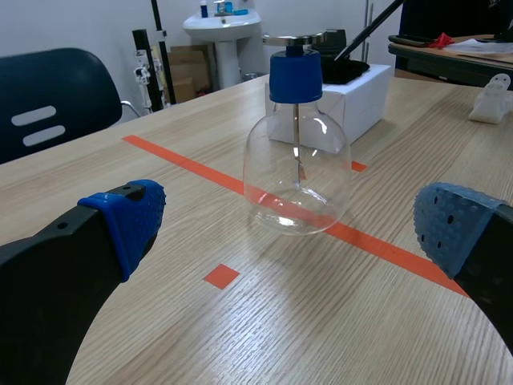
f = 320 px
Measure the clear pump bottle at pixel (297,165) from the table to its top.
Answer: 5.6 inches
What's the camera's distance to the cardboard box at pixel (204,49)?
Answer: 99.5 inches
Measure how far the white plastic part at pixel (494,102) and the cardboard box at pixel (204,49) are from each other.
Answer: 97.3 inches
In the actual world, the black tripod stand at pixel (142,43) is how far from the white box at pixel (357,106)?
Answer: 66.4 inches
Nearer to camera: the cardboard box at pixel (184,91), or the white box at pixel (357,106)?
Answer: The white box
